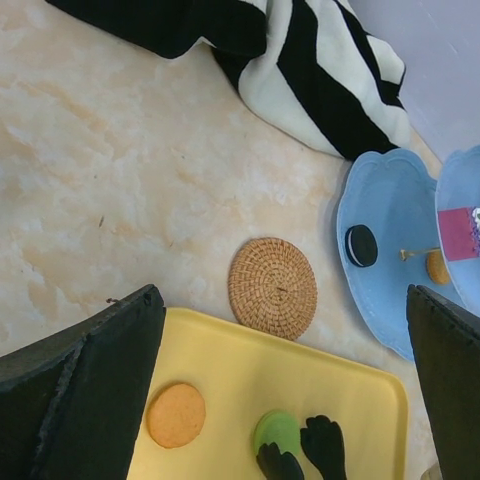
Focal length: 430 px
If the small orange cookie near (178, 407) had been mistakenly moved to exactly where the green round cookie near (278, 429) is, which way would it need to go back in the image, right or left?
left
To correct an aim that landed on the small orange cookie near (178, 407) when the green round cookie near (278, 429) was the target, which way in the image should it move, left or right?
right
